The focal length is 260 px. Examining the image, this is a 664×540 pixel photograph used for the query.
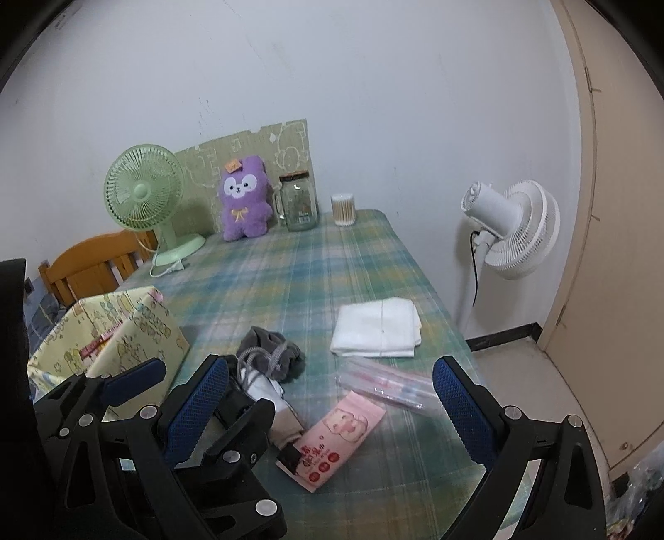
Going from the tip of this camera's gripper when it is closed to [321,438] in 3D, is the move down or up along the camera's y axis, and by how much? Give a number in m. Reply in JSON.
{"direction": "down", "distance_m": 0.083}

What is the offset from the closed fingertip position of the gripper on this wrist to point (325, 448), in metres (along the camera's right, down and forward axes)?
(-0.004, 0.089, 0.040)

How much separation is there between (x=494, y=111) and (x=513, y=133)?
0.103 metres

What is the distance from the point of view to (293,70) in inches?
19.59

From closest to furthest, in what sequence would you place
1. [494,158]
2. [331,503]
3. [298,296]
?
[331,503], [298,296], [494,158]

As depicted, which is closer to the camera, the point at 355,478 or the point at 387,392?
the point at 355,478

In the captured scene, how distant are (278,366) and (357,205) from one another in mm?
587

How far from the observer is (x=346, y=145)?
620 millimetres

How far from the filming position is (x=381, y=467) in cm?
15.8

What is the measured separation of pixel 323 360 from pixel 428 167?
644 millimetres

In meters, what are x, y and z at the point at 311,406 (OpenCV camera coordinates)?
(-0.016, 0.110, 0.217)

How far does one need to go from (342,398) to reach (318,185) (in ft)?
1.966

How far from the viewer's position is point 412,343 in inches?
9.46

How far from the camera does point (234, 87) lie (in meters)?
0.510

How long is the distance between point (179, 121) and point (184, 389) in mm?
794

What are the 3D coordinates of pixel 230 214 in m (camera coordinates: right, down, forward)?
(-0.256, -0.183, 0.604)

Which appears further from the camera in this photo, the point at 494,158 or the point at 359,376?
the point at 494,158

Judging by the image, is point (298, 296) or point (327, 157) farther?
point (327, 157)

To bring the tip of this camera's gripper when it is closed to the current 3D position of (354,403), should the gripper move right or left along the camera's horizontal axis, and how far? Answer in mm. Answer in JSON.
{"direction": "right", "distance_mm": 20}

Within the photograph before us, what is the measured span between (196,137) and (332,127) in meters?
0.392

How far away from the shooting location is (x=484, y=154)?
61.5cm

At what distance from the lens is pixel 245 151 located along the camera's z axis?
61.5 cm

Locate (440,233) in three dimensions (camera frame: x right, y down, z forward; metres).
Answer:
(0.356, -0.168, 0.759)

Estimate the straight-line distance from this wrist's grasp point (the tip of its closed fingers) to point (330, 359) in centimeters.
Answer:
14.0

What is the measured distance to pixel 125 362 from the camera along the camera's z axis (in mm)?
176

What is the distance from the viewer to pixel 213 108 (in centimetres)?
53.5

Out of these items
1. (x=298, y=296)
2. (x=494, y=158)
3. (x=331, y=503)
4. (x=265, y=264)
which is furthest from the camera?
(x=494, y=158)
